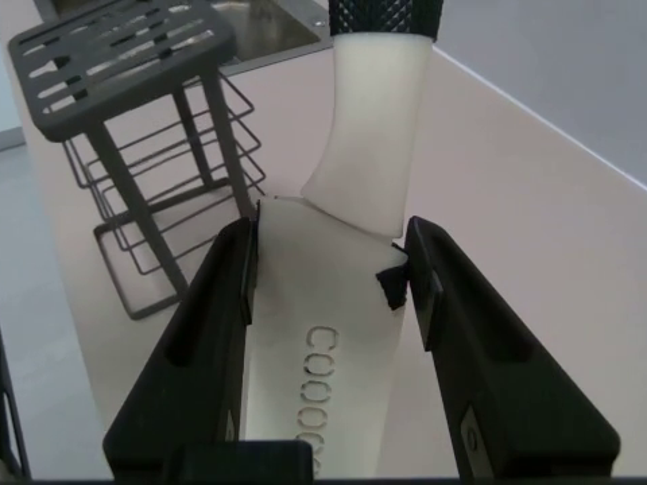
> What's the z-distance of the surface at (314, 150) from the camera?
439 millimeters.
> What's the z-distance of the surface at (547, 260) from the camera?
356 millimeters.
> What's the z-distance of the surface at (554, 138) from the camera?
434 millimeters.
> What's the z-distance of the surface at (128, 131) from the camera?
470 millimeters.
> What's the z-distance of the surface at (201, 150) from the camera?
394 millimeters.
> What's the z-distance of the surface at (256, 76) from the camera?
516 millimeters.
